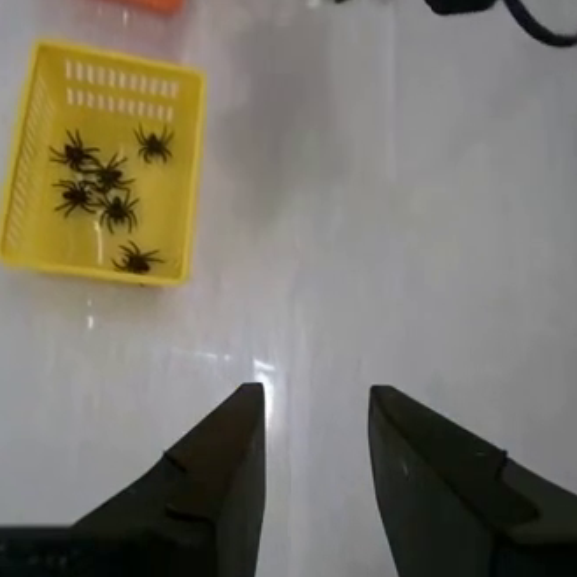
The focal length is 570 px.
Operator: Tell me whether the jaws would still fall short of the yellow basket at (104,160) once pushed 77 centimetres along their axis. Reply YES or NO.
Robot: NO.
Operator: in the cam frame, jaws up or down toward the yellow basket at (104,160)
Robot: Up.
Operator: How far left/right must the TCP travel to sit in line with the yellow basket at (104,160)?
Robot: 12.9 centimetres to the left.
